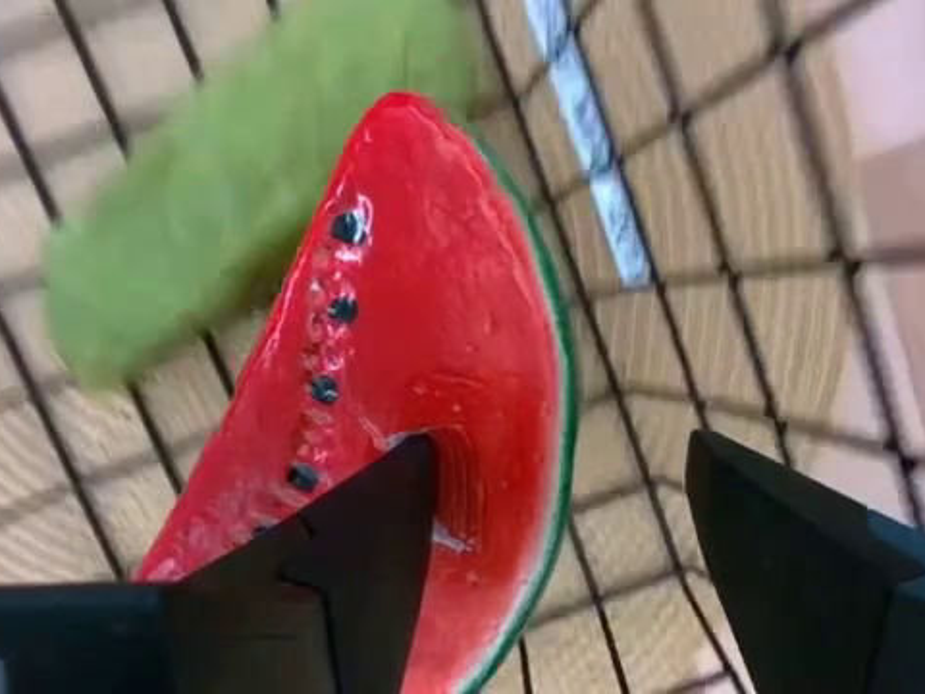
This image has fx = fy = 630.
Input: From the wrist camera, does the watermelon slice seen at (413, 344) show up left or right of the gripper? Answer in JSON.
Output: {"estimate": "left"}
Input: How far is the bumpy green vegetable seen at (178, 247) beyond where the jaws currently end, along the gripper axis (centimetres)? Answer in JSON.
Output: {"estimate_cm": 3.7}
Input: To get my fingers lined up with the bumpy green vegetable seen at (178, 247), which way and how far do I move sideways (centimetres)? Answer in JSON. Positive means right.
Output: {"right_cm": -8.0}
